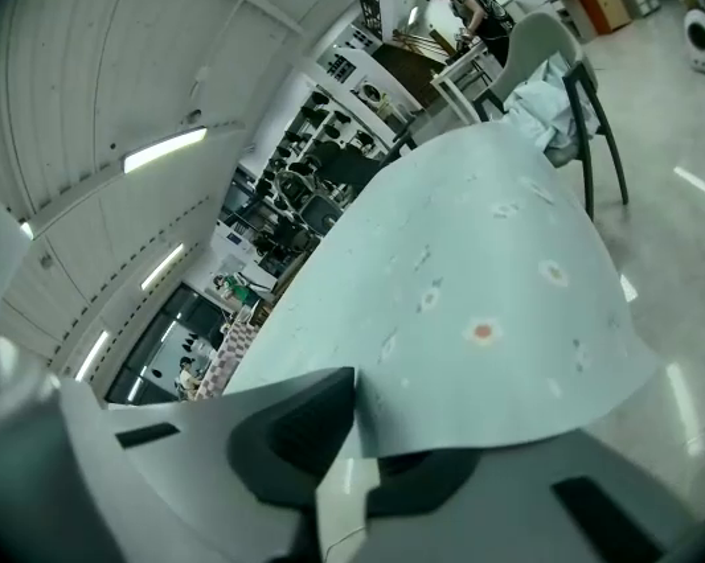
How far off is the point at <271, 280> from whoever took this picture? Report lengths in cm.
Around 573.3 centimeters.

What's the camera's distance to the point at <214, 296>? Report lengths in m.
Around 4.723 meters.

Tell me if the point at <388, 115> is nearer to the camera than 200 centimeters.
No.

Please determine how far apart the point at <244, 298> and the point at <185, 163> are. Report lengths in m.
Around 2.649 meters.

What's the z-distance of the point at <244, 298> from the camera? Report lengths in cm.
Around 375.6 centimeters.

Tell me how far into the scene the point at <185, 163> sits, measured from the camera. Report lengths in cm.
Around 225.6 centimeters.

